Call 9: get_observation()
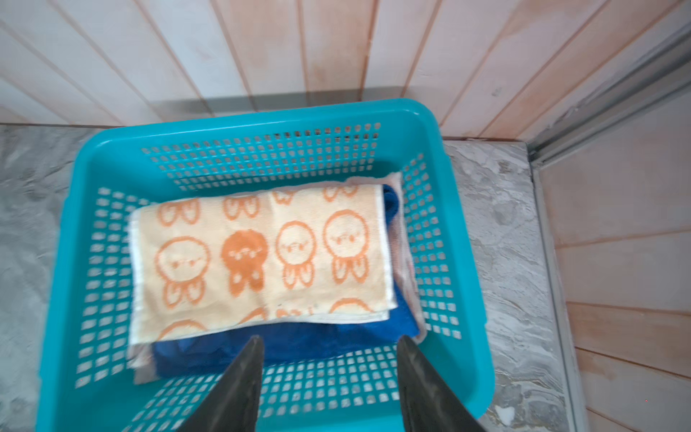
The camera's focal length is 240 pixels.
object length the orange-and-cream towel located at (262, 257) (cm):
24
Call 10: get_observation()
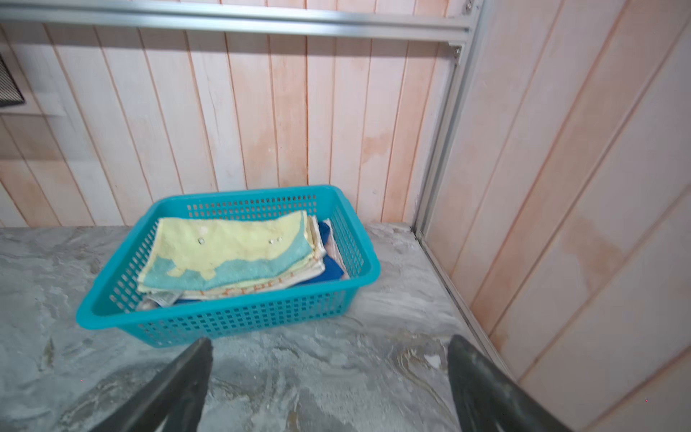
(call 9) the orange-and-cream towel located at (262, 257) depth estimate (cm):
27
